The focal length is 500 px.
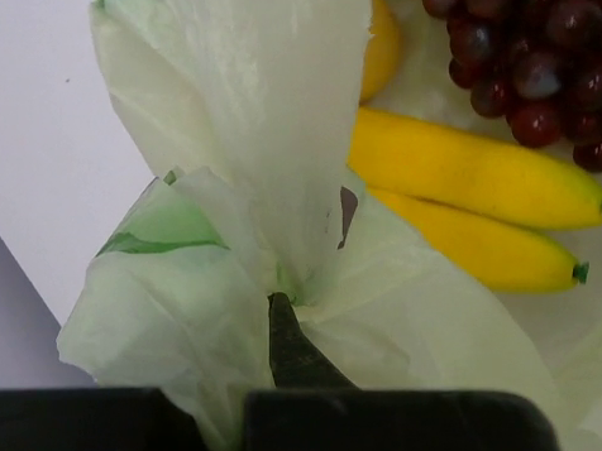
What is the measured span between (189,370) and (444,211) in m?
0.188

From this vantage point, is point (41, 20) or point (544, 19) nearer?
point (544, 19)

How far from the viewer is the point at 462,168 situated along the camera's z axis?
0.746 ft

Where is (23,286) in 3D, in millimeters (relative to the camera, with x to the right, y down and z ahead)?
(-268, 59, 463)

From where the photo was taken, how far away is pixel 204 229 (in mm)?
92

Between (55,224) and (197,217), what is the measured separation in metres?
0.378

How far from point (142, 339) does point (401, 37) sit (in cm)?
24.5

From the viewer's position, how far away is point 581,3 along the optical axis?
187mm

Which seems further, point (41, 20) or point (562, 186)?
point (41, 20)

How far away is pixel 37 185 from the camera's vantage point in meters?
0.426

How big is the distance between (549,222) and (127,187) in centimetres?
29.2

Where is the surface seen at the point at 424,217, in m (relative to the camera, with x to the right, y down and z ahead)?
(0.060, -0.003, 0.243)

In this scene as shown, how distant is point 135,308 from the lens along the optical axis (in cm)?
7.7

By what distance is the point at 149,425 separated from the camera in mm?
36

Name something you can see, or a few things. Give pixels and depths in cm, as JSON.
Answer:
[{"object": "yellow-orange fruit", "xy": [381, 47], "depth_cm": 25.7}]

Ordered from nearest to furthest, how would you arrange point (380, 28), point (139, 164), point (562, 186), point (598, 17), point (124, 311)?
point (124, 311) < point (598, 17) < point (562, 186) < point (380, 28) < point (139, 164)

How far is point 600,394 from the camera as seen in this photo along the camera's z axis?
0.805ft

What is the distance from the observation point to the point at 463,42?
0.216 m
